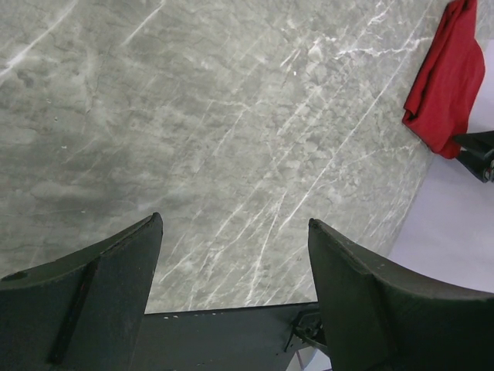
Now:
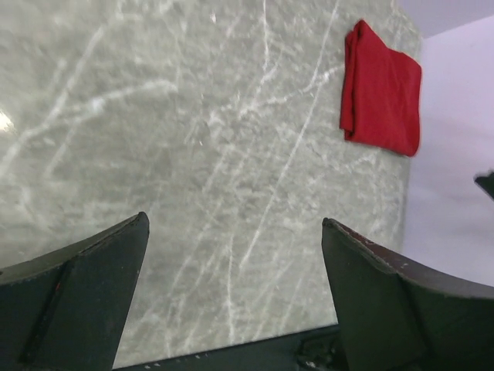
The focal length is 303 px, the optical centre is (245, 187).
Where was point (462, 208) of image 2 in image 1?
[467, 221]
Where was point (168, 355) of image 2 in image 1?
[189, 308]
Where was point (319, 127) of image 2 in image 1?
[390, 100]
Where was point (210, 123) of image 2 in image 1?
[311, 51]
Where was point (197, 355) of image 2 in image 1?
[213, 312]
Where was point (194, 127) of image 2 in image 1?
[296, 51]
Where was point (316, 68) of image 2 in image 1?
[414, 30]
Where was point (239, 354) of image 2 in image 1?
[249, 317]
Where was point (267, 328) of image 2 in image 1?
[278, 296]
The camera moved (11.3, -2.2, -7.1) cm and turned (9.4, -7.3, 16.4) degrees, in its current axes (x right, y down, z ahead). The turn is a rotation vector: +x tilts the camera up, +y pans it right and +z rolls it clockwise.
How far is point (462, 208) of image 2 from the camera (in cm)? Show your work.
Match in image 1: (467, 221)
Lens distortion: small
With the camera's turn undone = (467, 221) rotated by (-9.4, 7.3, -16.4) degrees = (545, 199)
Parallax in x = 545 - 462 = 83 px
Pixels from centre = 545 - 245 = 300 px
Depth = (focal length * move right - pixels from centre * move ahead) / parallax = (303 * 11.3 - 300 * (-7.1)) / 83 = (3423.9 - (-2130)) / 83 = 5553.9 / 83 = 66.9 cm
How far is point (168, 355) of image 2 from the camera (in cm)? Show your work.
Match in image 1: (189, 308)
Lens distortion: small
With the camera's turn undone = (189, 308) rotated by (-9.4, 7.3, -16.4) degrees = (271, 375)
Parallax in x = 271 - 168 = 103 px
Pixels from centre = 271 - 245 = 26 px
Depth = (focal length * move right - pixels from centre * move ahead) / parallax = (303 * 11.3 - 26 * (-7.1)) / 103 = (3423.9 - (-184.6)) / 103 = 3608.5 / 103 = 35.0 cm
